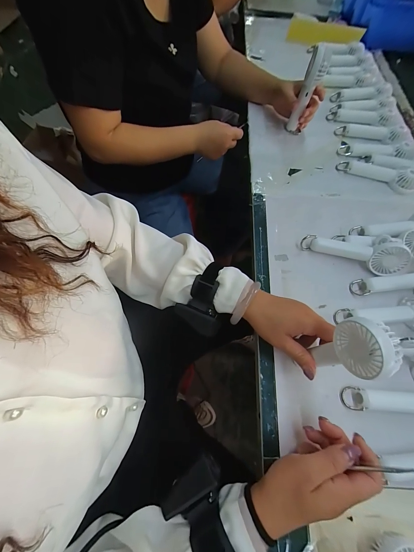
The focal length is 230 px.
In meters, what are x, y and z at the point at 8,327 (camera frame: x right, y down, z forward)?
(-0.133, 0.034, 0.155)

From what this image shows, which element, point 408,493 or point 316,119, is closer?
point 408,493

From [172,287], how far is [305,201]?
0.328 meters

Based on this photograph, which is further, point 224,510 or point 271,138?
point 271,138

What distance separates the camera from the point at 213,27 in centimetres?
53.2

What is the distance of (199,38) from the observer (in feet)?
1.755

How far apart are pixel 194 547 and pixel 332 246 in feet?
1.392

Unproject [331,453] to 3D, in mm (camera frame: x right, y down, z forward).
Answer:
(127, 180, 235)

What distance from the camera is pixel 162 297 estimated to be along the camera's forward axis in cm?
34.8

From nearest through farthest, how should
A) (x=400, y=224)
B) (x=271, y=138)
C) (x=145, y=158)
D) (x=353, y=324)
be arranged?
(x=353, y=324) < (x=400, y=224) < (x=145, y=158) < (x=271, y=138)

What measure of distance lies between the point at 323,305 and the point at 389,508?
0.249m

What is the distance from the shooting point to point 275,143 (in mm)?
537

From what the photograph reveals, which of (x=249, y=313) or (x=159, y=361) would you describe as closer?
(x=249, y=313)

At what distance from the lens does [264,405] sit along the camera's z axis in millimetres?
310

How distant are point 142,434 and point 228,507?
0.180 meters

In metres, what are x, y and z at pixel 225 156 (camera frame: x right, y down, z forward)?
(0.052, -0.340, 0.661)

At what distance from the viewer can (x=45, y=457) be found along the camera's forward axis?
0.168 meters

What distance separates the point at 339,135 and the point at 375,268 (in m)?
0.365

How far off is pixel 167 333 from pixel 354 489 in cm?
30.6

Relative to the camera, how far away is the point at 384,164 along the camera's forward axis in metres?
0.503

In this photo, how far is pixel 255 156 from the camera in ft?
1.703

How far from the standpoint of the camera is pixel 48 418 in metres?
0.173

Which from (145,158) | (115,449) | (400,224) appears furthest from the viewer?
(145,158)
